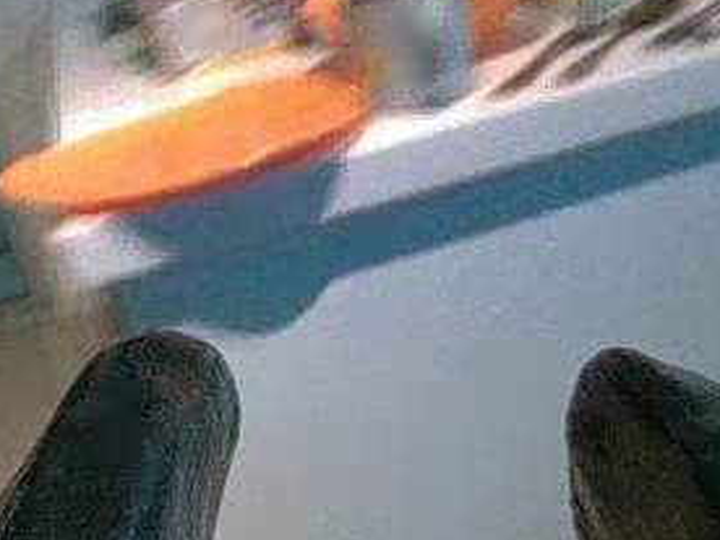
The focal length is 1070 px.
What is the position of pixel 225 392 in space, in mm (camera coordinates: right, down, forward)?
(-13, 12, 99)

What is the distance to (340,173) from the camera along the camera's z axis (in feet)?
2.002

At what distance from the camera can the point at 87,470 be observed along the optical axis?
0.072m

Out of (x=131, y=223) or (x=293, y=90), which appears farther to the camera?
(x=293, y=90)

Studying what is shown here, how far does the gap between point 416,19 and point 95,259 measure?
0.776 ft

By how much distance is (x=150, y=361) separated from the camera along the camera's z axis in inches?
3.48

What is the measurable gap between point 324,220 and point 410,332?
103 mm

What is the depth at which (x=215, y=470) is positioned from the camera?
9.6 centimetres

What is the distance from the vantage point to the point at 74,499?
69 mm

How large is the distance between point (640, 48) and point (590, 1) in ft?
0.527

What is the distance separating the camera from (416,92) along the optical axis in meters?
0.657

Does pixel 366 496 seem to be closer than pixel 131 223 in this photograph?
No

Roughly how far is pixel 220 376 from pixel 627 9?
0.800m

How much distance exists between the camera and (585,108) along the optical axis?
645mm

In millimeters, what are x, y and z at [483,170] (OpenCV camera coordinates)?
(73, -59, 639)

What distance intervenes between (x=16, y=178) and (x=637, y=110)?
0.384 metres

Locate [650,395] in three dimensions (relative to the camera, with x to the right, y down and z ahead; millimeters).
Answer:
(24, 10, 89)

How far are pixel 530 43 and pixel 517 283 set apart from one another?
0.704 feet

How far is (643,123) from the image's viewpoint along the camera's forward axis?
659mm

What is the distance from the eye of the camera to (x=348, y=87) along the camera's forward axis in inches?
27.36
